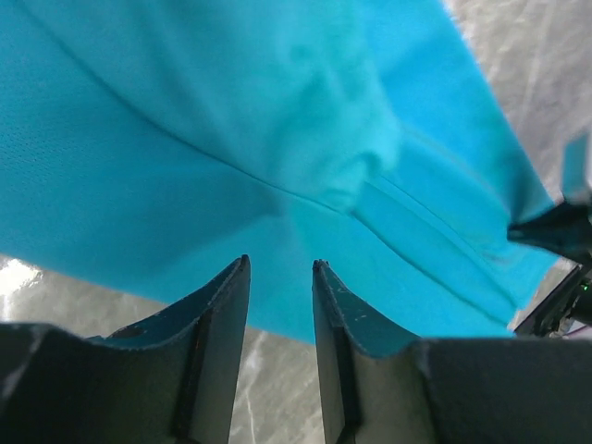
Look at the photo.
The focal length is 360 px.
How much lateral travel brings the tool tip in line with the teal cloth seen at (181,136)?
1.8 inches to the left.
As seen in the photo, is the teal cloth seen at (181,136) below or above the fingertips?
Above.
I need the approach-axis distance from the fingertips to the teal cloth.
2.1 inches.
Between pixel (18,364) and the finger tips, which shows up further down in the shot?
Pixel (18,364).
